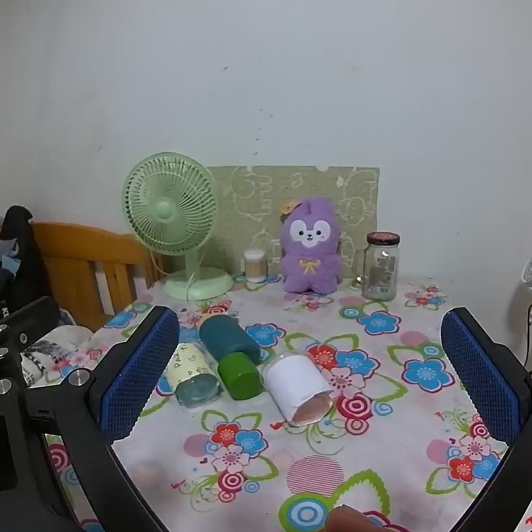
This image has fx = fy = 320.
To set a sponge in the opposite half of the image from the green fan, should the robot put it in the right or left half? right
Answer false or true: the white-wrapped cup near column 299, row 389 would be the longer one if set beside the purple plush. false
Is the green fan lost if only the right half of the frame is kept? yes
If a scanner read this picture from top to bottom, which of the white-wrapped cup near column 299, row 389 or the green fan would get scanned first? the green fan
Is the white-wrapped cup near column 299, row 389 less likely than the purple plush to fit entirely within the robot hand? no
